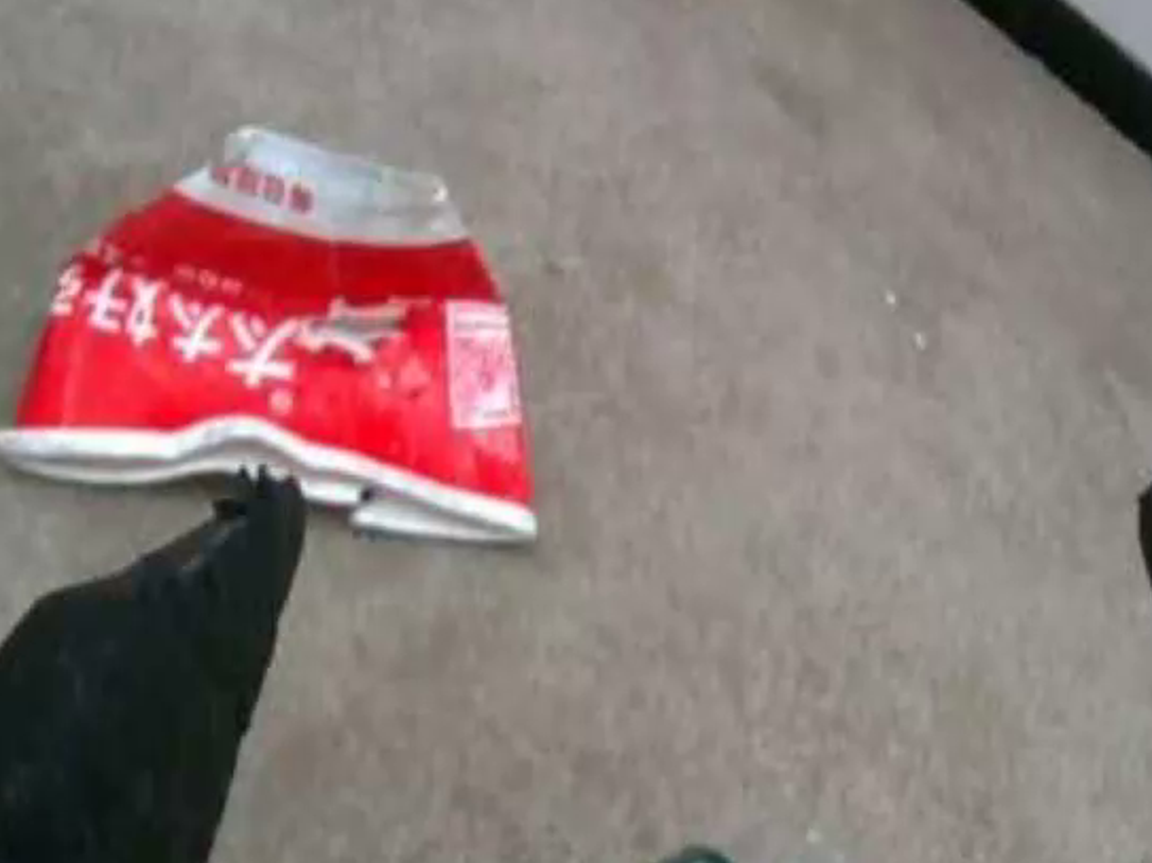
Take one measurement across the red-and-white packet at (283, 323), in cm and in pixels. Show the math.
Real size ~ 14.8 cm
Edge pixels: (56, 286), (514, 362)
Size in the image = sqrt((514 - 56)**2 + (362 - 286)**2) = 464 px
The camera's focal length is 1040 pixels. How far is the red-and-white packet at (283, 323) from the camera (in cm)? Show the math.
Distance from the camera = focal length * real size / size in the image = 1040 * 14.8 / 464 = 33.2 cm
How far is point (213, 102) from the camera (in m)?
0.442
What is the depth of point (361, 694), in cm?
30.9
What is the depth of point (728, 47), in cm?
69.1
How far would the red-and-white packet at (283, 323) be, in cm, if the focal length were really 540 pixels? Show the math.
Distance from the camera = focal length * real size / size in the image = 540 * 14.8 / 464 = 17.2 cm
